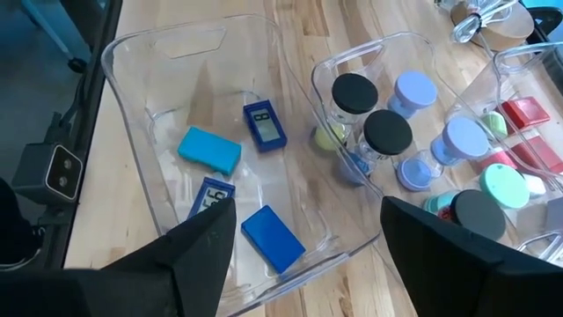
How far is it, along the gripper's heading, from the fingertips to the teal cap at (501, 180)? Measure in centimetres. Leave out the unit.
14.2
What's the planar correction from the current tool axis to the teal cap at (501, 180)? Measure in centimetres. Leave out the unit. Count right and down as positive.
18.8, 5.5
